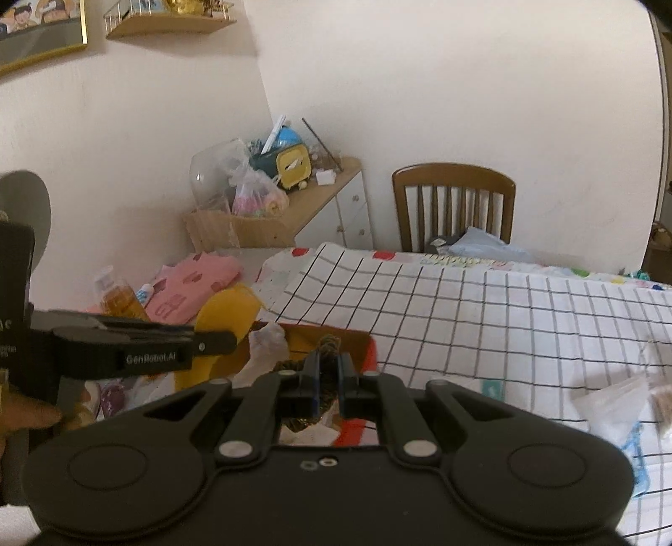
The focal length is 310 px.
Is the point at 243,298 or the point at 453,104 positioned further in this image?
the point at 453,104

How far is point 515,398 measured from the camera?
300 mm

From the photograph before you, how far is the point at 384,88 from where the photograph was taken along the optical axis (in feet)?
3.15

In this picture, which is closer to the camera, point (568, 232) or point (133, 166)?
point (133, 166)

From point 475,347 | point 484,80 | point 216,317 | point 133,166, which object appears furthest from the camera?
point 484,80

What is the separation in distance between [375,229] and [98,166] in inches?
42.44

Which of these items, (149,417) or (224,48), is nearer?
(149,417)

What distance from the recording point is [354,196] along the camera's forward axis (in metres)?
1.09

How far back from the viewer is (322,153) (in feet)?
3.63

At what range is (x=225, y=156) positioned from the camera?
789 mm

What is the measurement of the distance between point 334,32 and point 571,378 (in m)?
1.24

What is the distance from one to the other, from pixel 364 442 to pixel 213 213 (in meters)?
0.65

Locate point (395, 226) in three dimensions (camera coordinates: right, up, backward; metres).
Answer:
(0.274, 0.254, -1.282)

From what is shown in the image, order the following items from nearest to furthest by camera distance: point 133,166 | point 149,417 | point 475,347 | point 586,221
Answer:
1. point 149,417
2. point 475,347
3. point 133,166
4. point 586,221

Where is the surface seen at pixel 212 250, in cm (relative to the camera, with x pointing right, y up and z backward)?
(-32.5, 9.9, -81.9)

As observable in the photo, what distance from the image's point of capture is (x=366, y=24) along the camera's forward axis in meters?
0.82

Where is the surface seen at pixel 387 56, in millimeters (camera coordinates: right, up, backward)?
(205, 822, -879)

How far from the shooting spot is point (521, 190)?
0.98 m

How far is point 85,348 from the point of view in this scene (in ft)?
0.39

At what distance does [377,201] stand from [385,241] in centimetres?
18.6

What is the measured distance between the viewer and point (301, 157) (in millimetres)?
1021

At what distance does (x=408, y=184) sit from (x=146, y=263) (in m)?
0.91

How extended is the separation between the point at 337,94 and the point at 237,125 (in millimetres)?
397
